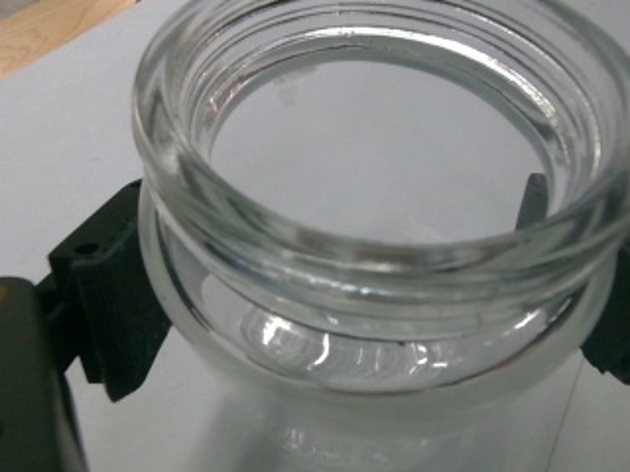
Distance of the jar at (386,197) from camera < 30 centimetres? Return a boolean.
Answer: True
